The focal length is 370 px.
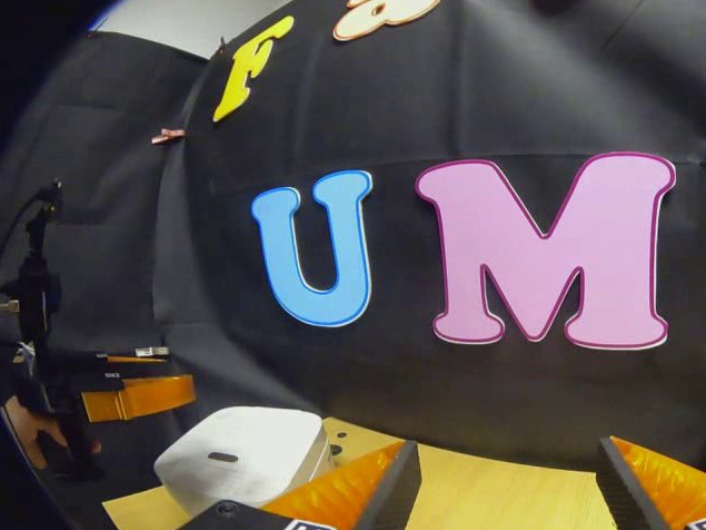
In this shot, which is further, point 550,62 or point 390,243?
point 390,243

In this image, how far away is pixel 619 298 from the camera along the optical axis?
1.215ft

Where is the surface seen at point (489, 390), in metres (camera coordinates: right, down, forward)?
(0.221, 0.243, 0.537)

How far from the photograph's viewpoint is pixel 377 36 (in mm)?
539

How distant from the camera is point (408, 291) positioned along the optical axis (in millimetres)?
571

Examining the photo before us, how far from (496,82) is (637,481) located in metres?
0.54

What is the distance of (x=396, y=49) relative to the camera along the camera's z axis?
1.703 feet

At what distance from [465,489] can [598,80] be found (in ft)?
2.67

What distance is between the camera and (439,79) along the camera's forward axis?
18.96 inches

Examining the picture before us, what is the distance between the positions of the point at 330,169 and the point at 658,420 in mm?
749

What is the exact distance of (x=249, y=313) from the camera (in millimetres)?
854

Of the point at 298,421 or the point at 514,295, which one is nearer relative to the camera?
the point at 514,295

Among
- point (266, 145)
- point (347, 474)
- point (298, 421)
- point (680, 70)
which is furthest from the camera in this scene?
point (266, 145)

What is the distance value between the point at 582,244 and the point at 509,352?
22.3 centimetres

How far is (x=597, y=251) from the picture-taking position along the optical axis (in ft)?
1.25

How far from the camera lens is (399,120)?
531 millimetres

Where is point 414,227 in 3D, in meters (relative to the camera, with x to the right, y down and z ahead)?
(0.092, -0.065, 0.541)

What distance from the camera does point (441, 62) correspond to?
47.6cm

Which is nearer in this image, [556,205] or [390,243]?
[556,205]

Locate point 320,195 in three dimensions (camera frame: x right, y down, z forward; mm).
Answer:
(-64, -139, 636)

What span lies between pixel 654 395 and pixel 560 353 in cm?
18.2

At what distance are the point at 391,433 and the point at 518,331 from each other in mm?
468

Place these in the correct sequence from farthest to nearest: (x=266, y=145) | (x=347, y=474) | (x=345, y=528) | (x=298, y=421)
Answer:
(x=266, y=145)
(x=298, y=421)
(x=347, y=474)
(x=345, y=528)
